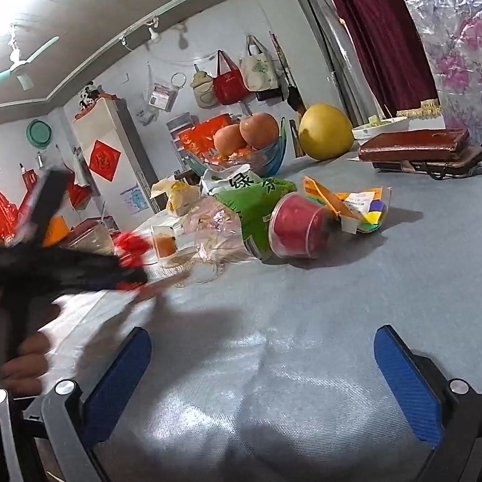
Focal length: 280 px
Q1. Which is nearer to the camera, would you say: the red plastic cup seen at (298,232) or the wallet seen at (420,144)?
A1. the red plastic cup

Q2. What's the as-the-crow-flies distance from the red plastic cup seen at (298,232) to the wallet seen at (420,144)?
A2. 21.1 cm

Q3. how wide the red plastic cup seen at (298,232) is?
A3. 4.9 cm

